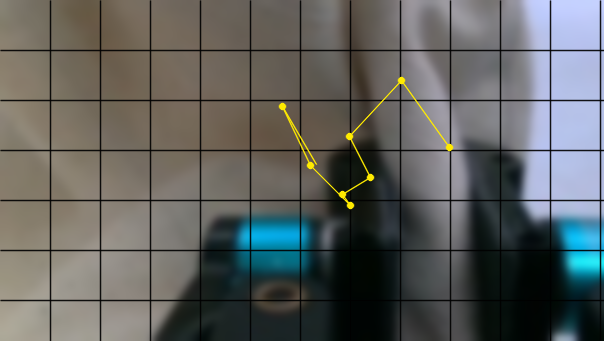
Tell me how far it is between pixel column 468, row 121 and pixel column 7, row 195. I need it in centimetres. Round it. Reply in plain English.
Straight-line distance, pixel column 468, row 121 to pixel column 7, row 195: 12 cm.
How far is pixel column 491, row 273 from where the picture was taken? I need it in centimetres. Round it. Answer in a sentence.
The distance between the lens and pixel column 491, row 273 is 9 cm.
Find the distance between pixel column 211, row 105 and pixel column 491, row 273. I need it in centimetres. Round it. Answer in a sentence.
The distance from pixel column 211, row 105 to pixel column 491, row 273 is 10 cm.
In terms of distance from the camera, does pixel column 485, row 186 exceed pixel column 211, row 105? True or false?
False
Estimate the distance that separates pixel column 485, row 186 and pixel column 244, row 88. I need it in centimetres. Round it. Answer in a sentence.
Taking depth into account, pixel column 485, row 186 and pixel column 244, row 88 are 7 cm apart.
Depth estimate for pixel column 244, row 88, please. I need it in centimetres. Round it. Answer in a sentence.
The image puts pixel column 244, row 88 at a depth of 16 cm.
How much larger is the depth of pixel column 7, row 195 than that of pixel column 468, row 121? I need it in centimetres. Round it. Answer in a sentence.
Relative to pixel column 468, row 121, pixel column 7, row 195 is further back by 4 cm.
